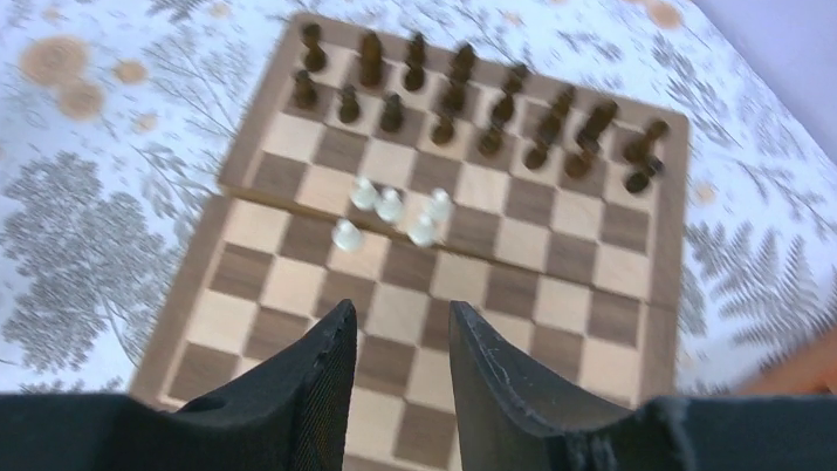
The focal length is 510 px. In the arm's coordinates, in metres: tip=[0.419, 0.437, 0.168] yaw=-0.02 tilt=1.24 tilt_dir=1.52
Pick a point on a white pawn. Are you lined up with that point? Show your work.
White pawn: at (348, 238)
Spot straight below the gripper: (388, 373)
Offset right in the image ~ -0.024 m
Offset up in the image ~ 0.075 m
Image right, in the arm's axes = (cos(yaw), sin(yaw)) = (cos(-0.02), sin(-0.02)) = (1.000, -0.020)
Image up, in the arm's axes = (-sin(yaw), cos(yaw)) = (0.020, 1.000)
Move = offset right * image right + offset up * image up = -0.024 * (1.000, -0.020) + 0.075 * (0.020, 1.000) = (-0.022, 0.075) m
Target = tip + move = (0.419, 0.437) + (-0.022, 0.075) = (0.397, 0.512) m
Distance to move = sqrt((-0.022)**2 + 0.075**2) = 0.078 m
Lined up (within 0.02 m)? 0.078 >= 0.02, so no
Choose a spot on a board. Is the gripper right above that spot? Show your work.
Board: at (589, 233)
Spot straight below the gripper: (388, 373)
Offset right in the image ~ 0.122 m
Offset up in the image ~ 0.084 m
Image right, in the arm's axes = (cos(yaw), sin(yaw)) = (cos(-0.02), sin(-0.02)) = (1.000, -0.020)
Image up, in the arm's axes = (-sin(yaw), cos(yaw)) = (0.020, 1.000)
Move = offset right * image right + offset up * image up = 0.122 * (1.000, -0.020) + 0.084 * (0.020, 1.000) = (0.124, 0.082) m
Target = tip + move = (0.419, 0.437) + (0.124, 0.082) = (0.543, 0.519) m
Distance to move = sqrt(0.124**2 + 0.082**2) = 0.149 m
Lined up (within 0.02 m)? 0.149 >= 0.02, so no
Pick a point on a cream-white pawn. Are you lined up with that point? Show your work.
Cream-white pawn: at (389, 206)
Spot straight below the gripper: (388, 373)
Offset right in the image ~ -0.001 m
Offset up in the image ~ 0.094 m
Image right, in the arm's axes = (cos(yaw), sin(yaw)) = (cos(-0.02), sin(-0.02)) = (1.000, -0.020)
Image up, in the arm's axes = (-sin(yaw), cos(yaw)) = (0.020, 1.000)
Move = offset right * image right + offset up * image up = -0.001 * (1.000, -0.020) + 0.094 * (0.020, 1.000) = (0.001, 0.094) m
Target = tip + move = (0.419, 0.437) + (0.001, 0.094) = (0.420, 0.531) m
Distance to move = sqrt(0.001**2 + 0.094**2) = 0.094 m
Lined up (within 0.02 m)? 0.094 >= 0.02, so no
